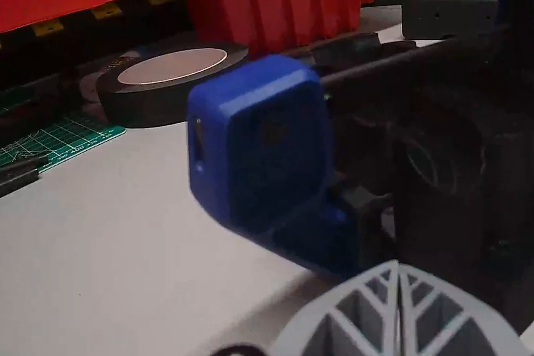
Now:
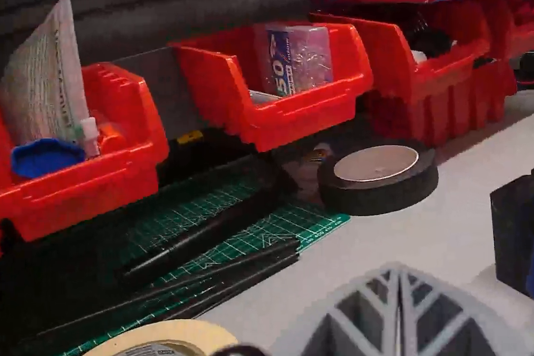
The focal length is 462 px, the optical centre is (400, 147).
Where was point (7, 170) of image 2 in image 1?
out of view
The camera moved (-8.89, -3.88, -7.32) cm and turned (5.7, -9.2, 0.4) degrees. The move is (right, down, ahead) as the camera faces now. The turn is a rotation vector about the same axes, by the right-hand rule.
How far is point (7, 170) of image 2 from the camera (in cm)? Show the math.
Same point in image 1: out of view, so can't triangulate
Depth by eye ~ 23.6 cm
